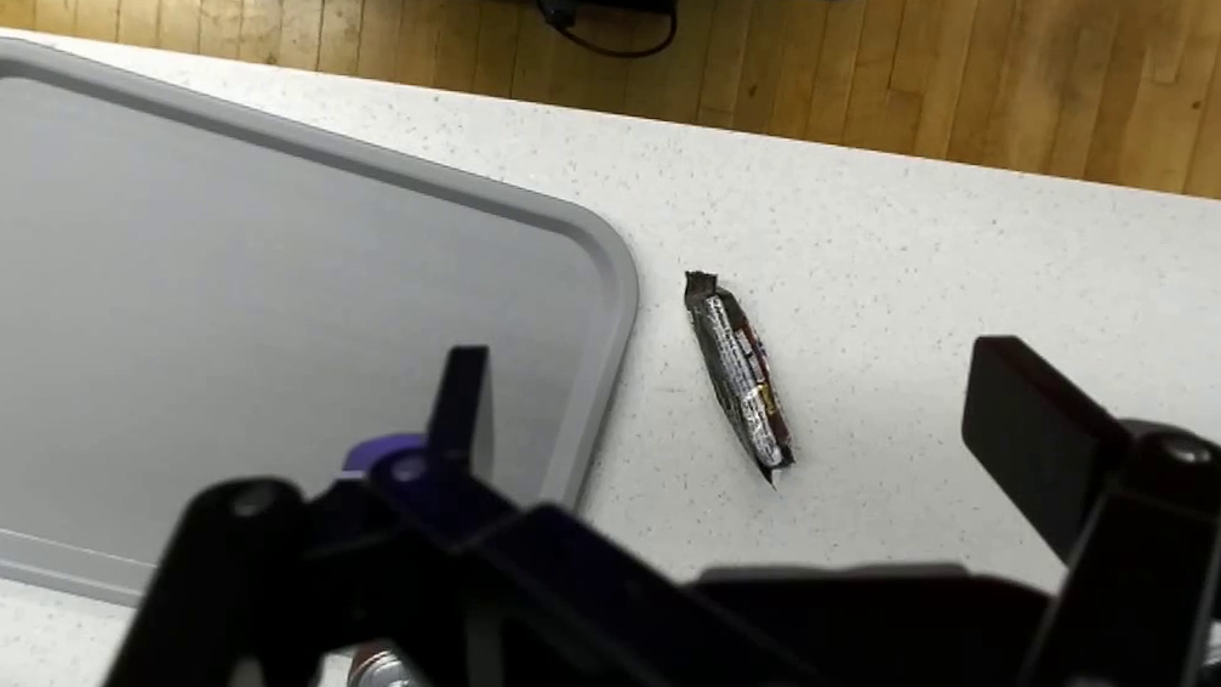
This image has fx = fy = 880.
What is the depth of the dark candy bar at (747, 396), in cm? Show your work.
Real size ~ 12.6 cm
Edge pixels: (706, 273), (772, 470)
Apparent size = sqrt((772 - 706)**2 + (470 - 273)**2) = 208 px
Distance = focal length * real size / apparent size = 880 * 12.6 / 208 = 53.3 cm
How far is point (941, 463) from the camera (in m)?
0.563
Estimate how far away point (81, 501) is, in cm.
53.1
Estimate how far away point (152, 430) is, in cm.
52.6
